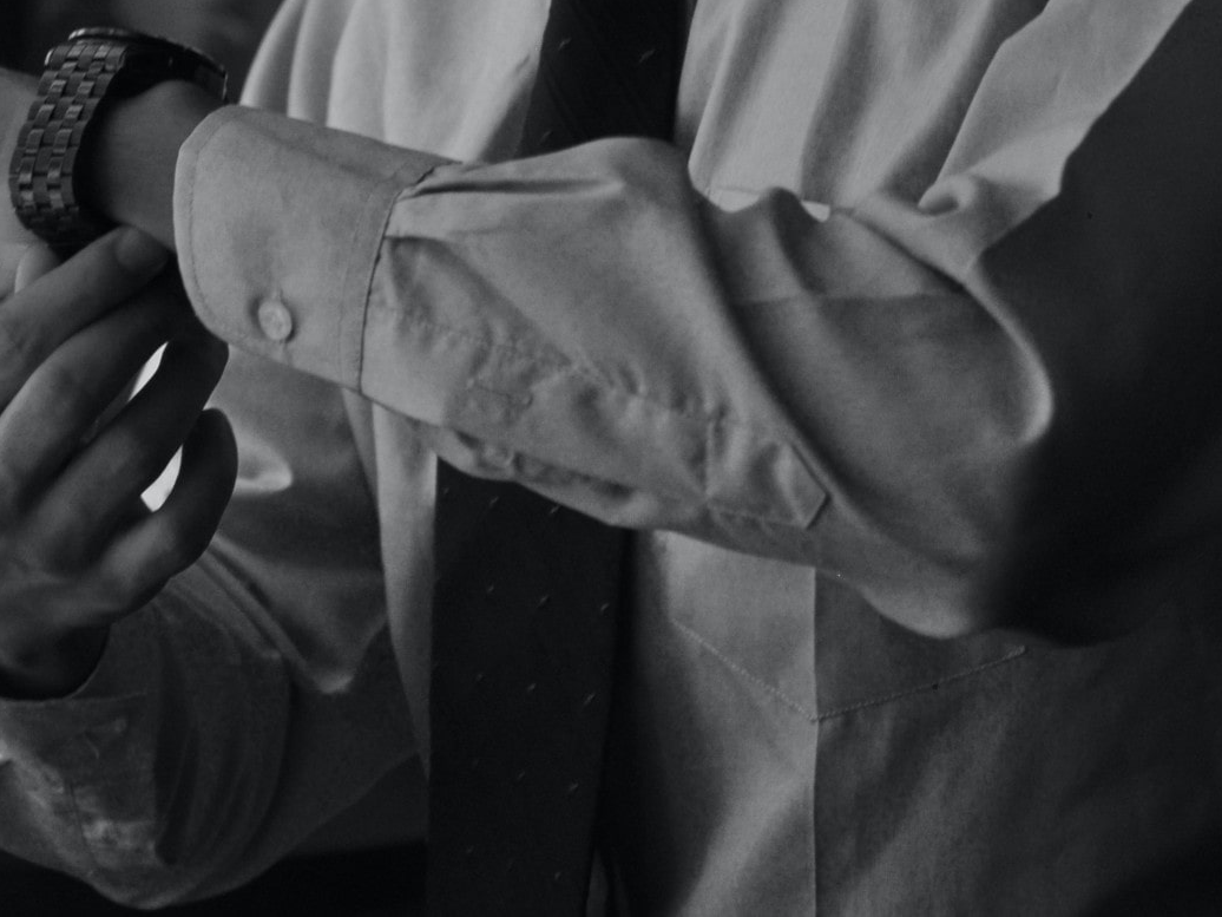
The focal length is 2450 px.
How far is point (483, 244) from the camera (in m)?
0.721
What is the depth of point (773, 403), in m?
0.697
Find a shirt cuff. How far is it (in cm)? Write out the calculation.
Location: (288, 233)
Edge pixels: (269, 115), (306, 372)
Size in the image = √((306 − 269)² + (372 − 115)²) = 260 px
Physical size ≈ 8.0 cm
Depth = focal length × physical size ÷ size in the image = 2450 × 8.0 ÷ 260 = 75.4 cm
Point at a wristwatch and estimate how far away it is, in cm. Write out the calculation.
Location: (74, 115)
Edge pixels: (19, 221), (150, 34)
Size in the image = √((150 − 19)² + (221 − 34)²) = 228 px
Physical size ≈ 7.5 cm
Depth = focal length × physical size ÷ size in the image = 2450 × 7.5 ÷ 228 = 80.6 cm
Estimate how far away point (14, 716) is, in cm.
91.6
